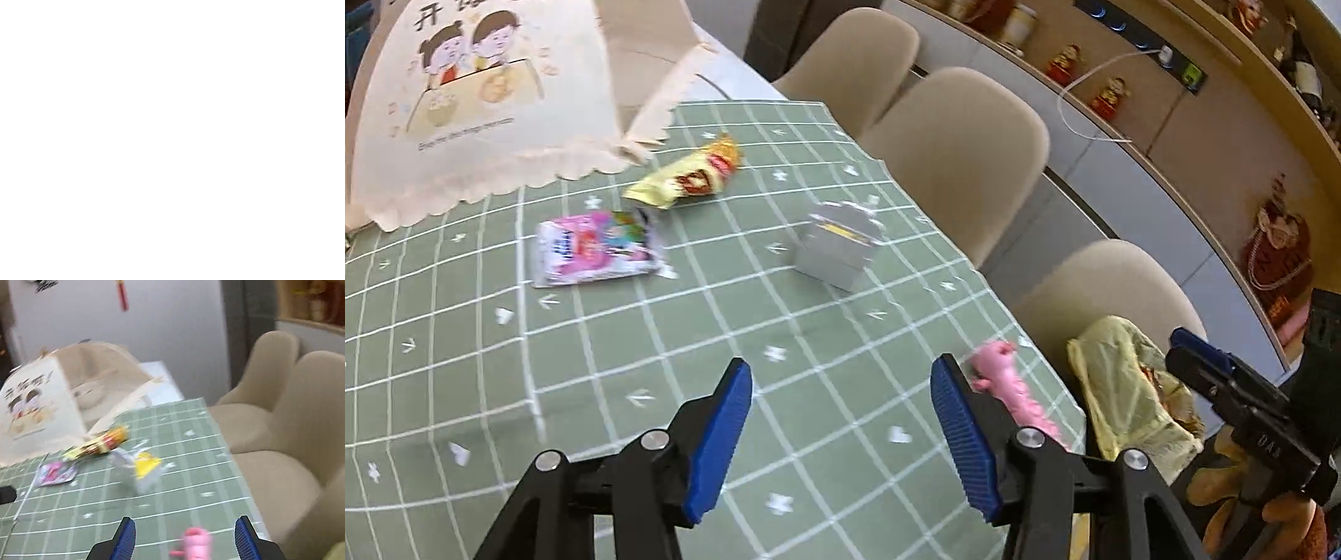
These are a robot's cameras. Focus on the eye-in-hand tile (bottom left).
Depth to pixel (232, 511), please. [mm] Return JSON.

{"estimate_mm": 305}

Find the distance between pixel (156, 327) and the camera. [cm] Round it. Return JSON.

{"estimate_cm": 190}

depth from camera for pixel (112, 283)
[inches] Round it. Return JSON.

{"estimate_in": 66}

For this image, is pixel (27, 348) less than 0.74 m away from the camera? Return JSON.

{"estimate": false}

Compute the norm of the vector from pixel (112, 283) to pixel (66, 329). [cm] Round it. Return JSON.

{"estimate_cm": 55}

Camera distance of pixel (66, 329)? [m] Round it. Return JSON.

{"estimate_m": 1.78}

